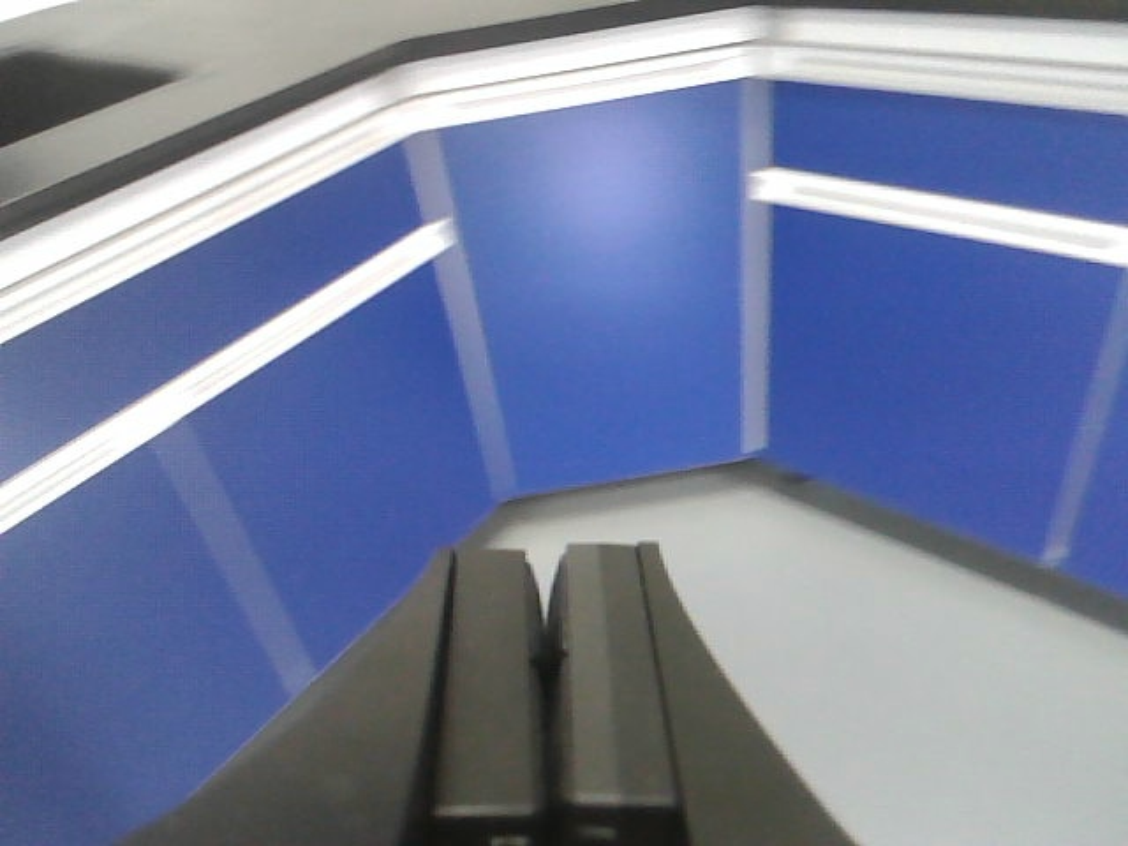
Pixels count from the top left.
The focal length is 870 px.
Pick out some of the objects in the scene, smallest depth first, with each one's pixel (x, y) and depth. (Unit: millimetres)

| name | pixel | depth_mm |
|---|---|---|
| blue kitchen cabinet | [66, 376] | 736 |
| blue kitchen cabinet | [1058, 161] | 816 |
| blue kitchen cabinet | [927, 376] | 1032 |
| blue kitchen cabinet | [601, 242] | 1056 |

